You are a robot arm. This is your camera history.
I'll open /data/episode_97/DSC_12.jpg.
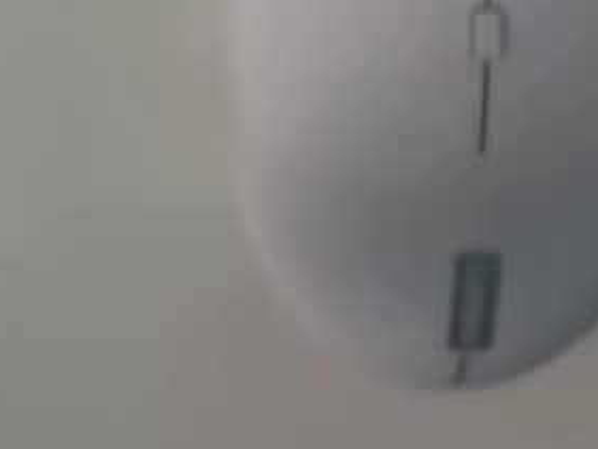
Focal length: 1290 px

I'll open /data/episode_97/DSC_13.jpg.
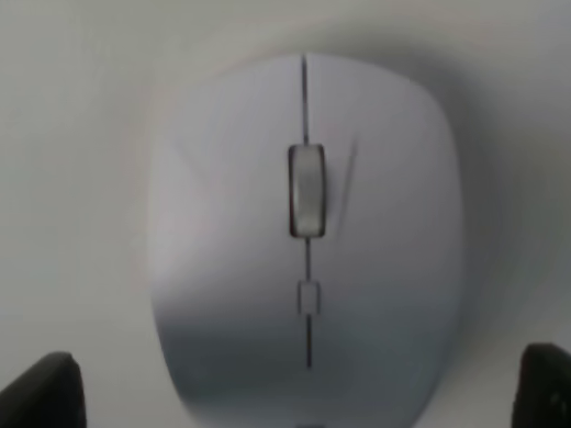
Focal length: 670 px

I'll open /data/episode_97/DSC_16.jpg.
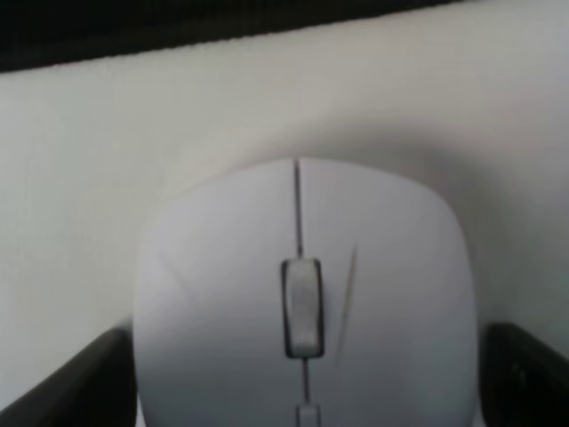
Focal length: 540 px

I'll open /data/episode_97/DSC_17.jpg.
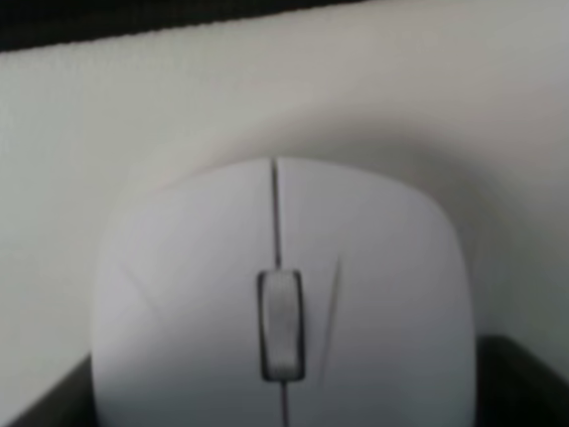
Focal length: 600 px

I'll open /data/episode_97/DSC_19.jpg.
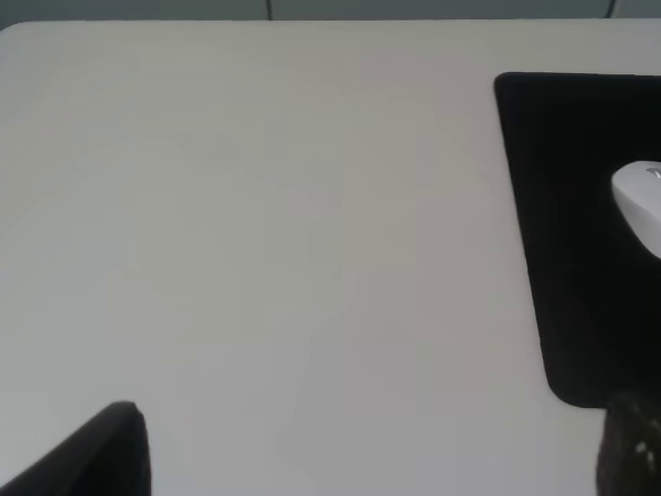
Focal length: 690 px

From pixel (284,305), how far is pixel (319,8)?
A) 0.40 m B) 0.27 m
A
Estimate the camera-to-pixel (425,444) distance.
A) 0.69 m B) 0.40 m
B
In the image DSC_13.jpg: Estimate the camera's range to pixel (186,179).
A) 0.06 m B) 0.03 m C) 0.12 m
C
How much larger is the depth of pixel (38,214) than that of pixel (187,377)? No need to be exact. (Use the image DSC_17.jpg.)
0.02 m
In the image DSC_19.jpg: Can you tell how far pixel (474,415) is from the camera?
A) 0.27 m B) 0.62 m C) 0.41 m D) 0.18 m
C
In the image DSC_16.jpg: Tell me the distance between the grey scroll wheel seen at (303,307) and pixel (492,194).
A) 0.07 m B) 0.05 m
B
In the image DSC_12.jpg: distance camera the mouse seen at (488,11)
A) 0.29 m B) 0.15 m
B
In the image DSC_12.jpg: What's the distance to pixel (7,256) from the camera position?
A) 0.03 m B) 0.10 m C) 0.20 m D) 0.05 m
C
